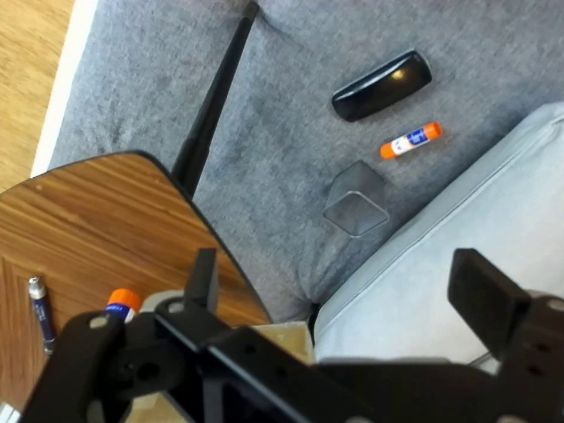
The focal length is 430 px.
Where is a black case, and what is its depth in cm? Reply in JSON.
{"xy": [382, 85], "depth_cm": 67.8}
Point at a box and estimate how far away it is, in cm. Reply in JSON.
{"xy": [291, 338], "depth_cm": 37.9}
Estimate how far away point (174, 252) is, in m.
0.36
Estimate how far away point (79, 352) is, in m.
0.10
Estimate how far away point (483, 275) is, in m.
0.14
